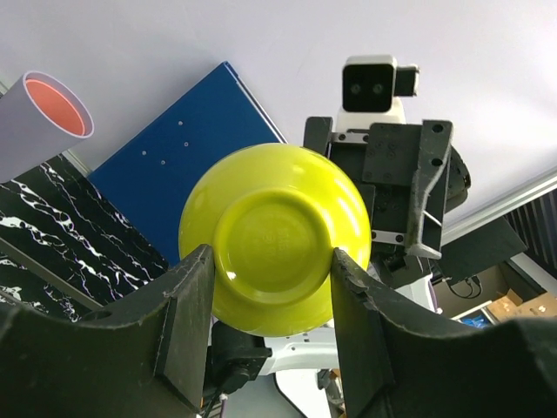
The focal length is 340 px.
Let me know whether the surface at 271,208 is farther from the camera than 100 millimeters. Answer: yes
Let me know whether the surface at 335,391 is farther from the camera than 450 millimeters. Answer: yes
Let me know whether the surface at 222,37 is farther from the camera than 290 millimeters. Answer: yes
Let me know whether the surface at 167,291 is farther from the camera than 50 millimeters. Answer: yes
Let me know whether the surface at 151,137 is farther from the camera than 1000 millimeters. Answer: no
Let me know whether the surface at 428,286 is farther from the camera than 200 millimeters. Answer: yes
